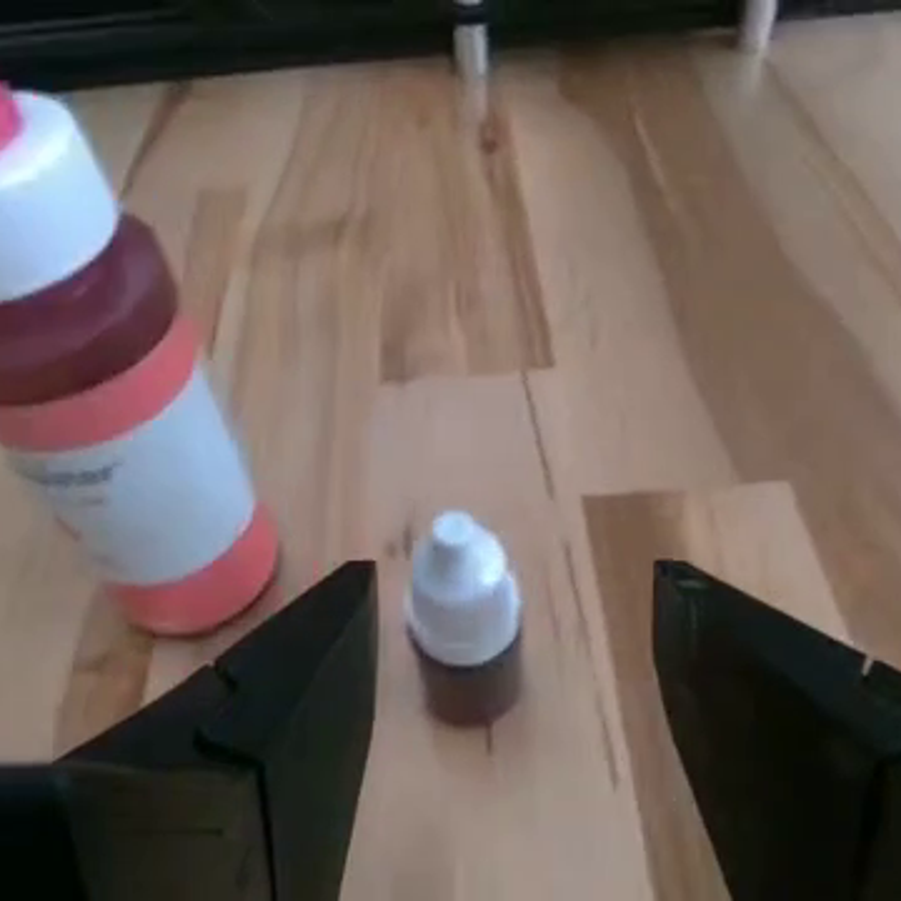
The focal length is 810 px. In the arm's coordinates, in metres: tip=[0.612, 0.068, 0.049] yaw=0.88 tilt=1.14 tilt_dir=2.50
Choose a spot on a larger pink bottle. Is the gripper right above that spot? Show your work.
Larger pink bottle: at (58, 376)
Where the gripper would land: (528, 645)
Offset right in the image ≈ -0.058 m
Offset up in the image ≈ 0.017 m
Image right, in the arm's axes = (cos(yaw), sin(yaw)) = (cos(0.88), sin(0.88)) = (0.637, 0.771)
Image up, in the arm's axes = (-sin(yaw), cos(yaw)) = (-0.771, 0.637)
Move = offset right · image right + offset up · image up = -0.058 · (0.637, 0.771) + 0.017 · (-0.771, 0.637) = (-0.050, -0.034) m
New position = tip + move = (0.612, 0.068) + (-0.050, -0.034) = (0.562, 0.034) m
Length of the move = √((-0.050)² + (-0.034)²) = 0.060 m
Lined up (within 0.02 m)? 0.060 ≥ 0.02, so no
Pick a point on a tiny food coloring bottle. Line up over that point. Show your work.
Tiny food coloring bottle: at (464, 626)
Where the gripper would land: (528, 645)
Offset right in the image ≈ -0.009 m
Offset up in the image ≈ -0.001 m
Image right, in the arm's axes = (cos(yaw), sin(yaw)) = (cos(0.88), sin(0.88)) = (0.637, 0.771)
Image up, in the arm's axes = (-sin(yaw), cos(yaw)) = (-0.771, 0.637)
Move = offset right · image right + offset up · image up = -0.009 · (0.637, 0.771) + (-0.001) · (-0.771, 0.637) = (-0.005, -0.008) m
New position = tip + move = (0.612, 0.068) + (-0.005, -0.008) = (0.607, 0.060) m
Length of the move = √((-0.005)² + (-0.008)²) = 0.009 m
Lined up before the move (within 0.02 m)? 0.009 < 0.02, so yes
